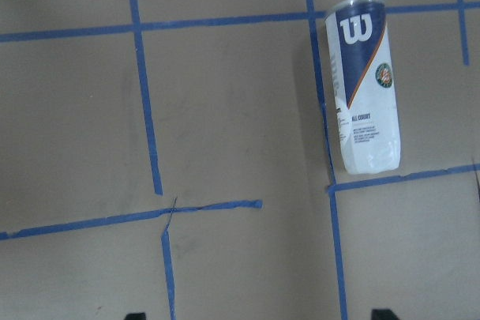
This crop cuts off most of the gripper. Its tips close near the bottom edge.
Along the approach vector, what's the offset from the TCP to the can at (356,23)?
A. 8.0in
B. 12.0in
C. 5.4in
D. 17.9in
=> B
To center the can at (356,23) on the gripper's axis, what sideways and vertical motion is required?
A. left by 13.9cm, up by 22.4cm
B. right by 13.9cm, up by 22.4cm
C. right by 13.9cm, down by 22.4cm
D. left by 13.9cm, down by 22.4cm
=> B
